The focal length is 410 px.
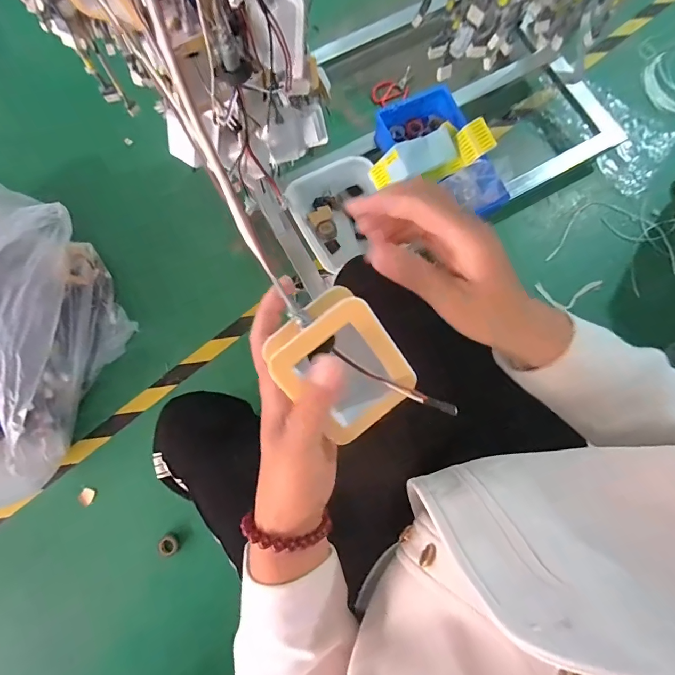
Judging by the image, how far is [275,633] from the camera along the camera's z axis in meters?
0.256

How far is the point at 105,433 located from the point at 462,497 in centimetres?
110.4

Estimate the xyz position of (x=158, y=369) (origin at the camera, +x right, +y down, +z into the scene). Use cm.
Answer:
(-47.6, 8.6, 108.1)

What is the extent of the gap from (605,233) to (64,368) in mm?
1444

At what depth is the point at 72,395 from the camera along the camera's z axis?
969mm

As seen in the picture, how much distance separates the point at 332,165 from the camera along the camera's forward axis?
107.8 centimetres

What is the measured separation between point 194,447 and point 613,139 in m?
1.284

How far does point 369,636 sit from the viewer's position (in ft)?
0.871

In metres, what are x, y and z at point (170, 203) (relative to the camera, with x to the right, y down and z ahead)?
(-0.466, -0.372, 1.133)

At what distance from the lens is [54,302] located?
0.822m

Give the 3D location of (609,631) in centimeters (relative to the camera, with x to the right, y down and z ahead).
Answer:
(10.8, 11.7, 16.1)

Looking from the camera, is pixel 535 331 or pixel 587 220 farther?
pixel 587 220

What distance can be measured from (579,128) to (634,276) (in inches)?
17.88

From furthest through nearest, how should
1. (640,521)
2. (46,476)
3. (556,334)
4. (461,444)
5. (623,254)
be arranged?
1. (623,254)
2. (46,476)
3. (461,444)
4. (556,334)
5. (640,521)

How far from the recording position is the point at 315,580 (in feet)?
0.919

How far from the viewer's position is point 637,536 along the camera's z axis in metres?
0.199

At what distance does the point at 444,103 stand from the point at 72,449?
51.62 inches

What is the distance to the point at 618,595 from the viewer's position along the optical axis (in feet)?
0.578

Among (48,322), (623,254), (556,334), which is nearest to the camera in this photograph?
(556,334)

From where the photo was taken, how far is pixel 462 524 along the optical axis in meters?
0.226

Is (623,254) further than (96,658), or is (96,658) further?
(96,658)

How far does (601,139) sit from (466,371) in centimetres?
110.6

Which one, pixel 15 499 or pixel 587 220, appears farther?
pixel 587 220
